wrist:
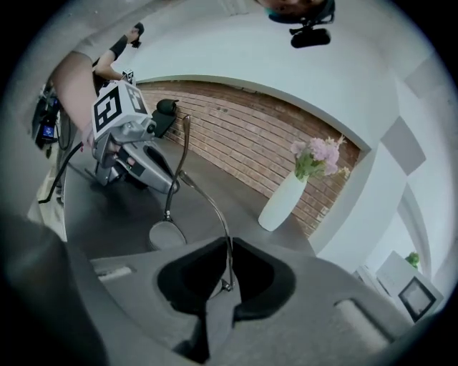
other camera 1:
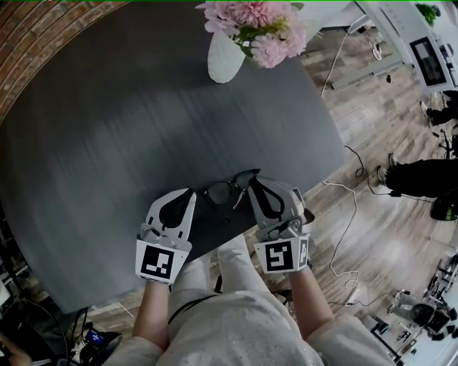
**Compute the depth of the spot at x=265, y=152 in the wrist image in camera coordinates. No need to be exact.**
The distance from the camera to the spot at x=265, y=152 in the wrist image comes out to 29 inches.

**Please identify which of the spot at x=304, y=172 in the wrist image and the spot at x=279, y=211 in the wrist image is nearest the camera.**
Of the spot at x=304, y=172 in the wrist image and the spot at x=279, y=211 in the wrist image, the lower depth value goes to the spot at x=304, y=172 in the wrist image.

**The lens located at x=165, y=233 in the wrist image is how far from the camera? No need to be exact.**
The depth of the lens located at x=165, y=233 in the wrist image is 6 inches.

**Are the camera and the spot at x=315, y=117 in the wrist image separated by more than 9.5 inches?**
yep

